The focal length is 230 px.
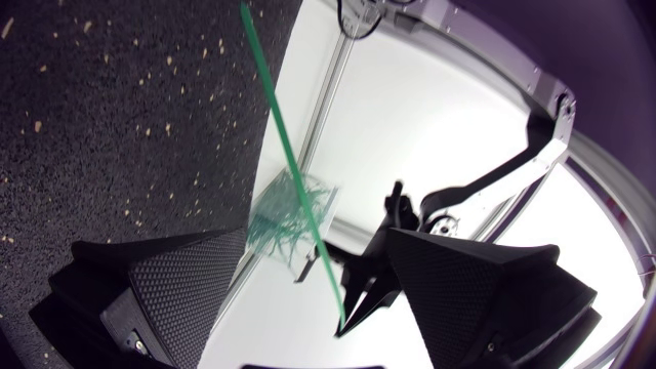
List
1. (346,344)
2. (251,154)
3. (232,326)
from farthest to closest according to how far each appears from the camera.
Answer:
(346,344), (232,326), (251,154)

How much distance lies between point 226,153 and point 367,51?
21.05 inches

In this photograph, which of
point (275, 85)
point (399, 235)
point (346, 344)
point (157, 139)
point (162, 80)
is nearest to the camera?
point (399, 235)

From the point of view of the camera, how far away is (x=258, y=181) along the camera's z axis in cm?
49.4

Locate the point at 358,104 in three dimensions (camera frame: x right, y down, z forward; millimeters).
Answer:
(123, -214, 693)

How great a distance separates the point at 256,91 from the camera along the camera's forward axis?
0.284 m

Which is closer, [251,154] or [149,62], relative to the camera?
[149,62]

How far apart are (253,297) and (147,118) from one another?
1.999ft

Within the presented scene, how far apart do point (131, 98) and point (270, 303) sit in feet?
2.110

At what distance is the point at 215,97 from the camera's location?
20.8 centimetres

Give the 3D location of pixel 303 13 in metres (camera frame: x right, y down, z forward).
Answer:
(-0.023, -0.249, 0.303)

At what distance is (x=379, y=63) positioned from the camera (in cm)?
61.5

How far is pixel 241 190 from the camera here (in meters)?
0.384

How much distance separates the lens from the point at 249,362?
1.404ft

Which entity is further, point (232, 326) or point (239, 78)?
point (232, 326)

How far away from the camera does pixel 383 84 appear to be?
64.1cm

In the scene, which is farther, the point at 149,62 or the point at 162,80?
the point at 162,80

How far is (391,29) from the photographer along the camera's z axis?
0.516m

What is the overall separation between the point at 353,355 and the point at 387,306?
0.461 metres

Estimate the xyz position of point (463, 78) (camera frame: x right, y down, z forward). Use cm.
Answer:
(42.9, -27.9, 54.9)

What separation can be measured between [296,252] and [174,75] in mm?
435

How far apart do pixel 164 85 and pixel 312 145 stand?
63.4 cm

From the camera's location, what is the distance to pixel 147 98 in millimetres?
127
